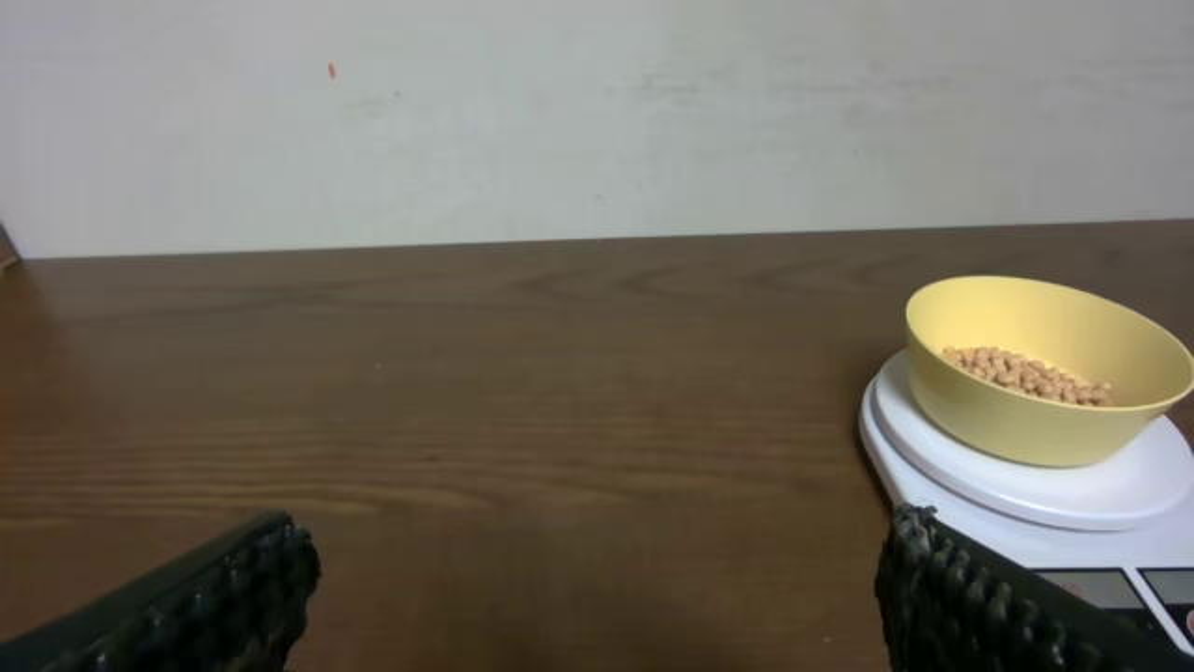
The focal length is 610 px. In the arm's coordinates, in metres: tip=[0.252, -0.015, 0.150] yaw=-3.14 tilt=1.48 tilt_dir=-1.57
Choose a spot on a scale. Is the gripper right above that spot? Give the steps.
Scale: at (1092, 523)
Spot straight below the gripper: below the image
Offset right in the image: about 0.213 m
Offset up in the image: about 0.120 m
Image right, in the arm's axes = (cos(yaw), sin(yaw)) = (cos(-3.14), sin(-3.14)) = (-1.000, -0.002)
Image up, in the arm's axes = (-sin(yaw), cos(yaw)) = (0.002, -1.000)
Move = offset right * image right + offset up * image up = 0.213 * (-1.000, -0.002) + 0.120 * (0.002, -1.000) = (-0.213, -0.120) m
Goal = tip + move = (0.252, -0.015) + (-0.213, -0.120) = (0.039, -0.135) m
Distance to move = sqrt((-0.213)^2 + (-0.120)^2) = 0.244 m
Lined up (within 0.02 m)? 0.244 >= 0.02, so no
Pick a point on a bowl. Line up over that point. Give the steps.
Bowl: at (1041, 320)
Spot straight below the gripper: below the image
Offset right in the image: about 0.241 m
Offset up in the image: about 0.226 m
Image right, in the arm's axes = (cos(yaw), sin(yaw)) = (cos(-3.14), sin(-3.14)) = (-1.000, -0.002)
Image up, in the arm's axes = (-sin(yaw), cos(yaw)) = (0.002, -1.000)
Move = offset right * image right + offset up * image up = 0.241 * (-1.000, -0.002) + 0.226 * (0.002, -1.000) = (-0.241, -0.226) m
Goal = tip + move = (0.252, -0.015) + (-0.241, -0.226) = (0.011, -0.241) m
Distance to move = sqrt((-0.241)^2 + (-0.226)^2) = 0.330 m
Lined up to begin with (within 0.02 m)? 0.330 >= 0.02, so no
